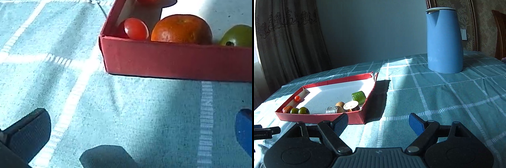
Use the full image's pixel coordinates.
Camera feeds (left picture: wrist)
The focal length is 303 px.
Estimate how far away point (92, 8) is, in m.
0.315
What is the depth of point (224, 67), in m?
0.204
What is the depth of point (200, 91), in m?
0.207
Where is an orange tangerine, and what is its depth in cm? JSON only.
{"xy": [182, 30], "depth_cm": 21.2}
